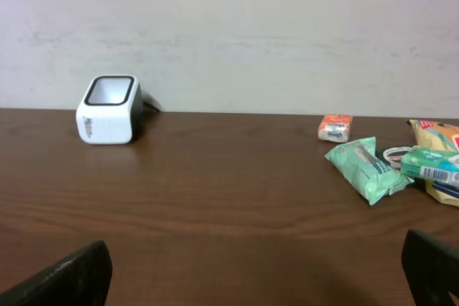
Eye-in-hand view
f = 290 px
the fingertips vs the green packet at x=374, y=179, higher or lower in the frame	Lower.
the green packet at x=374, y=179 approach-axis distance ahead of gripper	25.0cm.
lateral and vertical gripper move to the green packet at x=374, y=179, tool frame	Right: 15.8cm, then down: 10.6cm.
